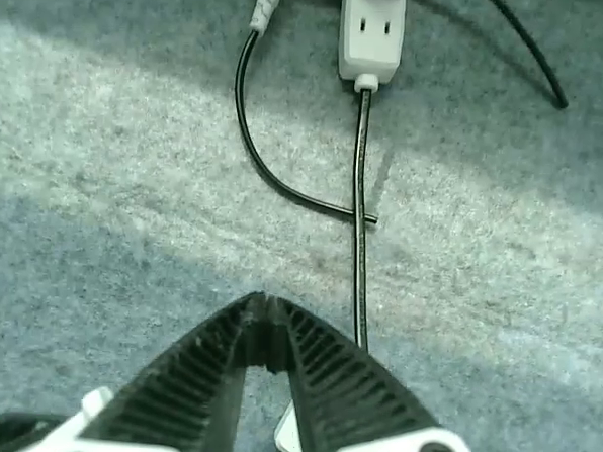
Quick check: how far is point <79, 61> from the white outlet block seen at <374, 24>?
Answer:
The distance separating point <79, 61> and the white outlet block seen at <374, 24> is roughly 14.0 cm.
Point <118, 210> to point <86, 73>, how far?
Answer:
The real-world distance between point <118, 210> and point <86, 73> is approximately 6.8 cm.
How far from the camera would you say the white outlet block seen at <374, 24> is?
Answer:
In camera coordinates, the white outlet block seen at <374, 24> has a depth of 21.3 cm.
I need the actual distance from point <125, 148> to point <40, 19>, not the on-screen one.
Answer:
The distance from point <125, 148> to point <40, 19> is 7.6 cm.
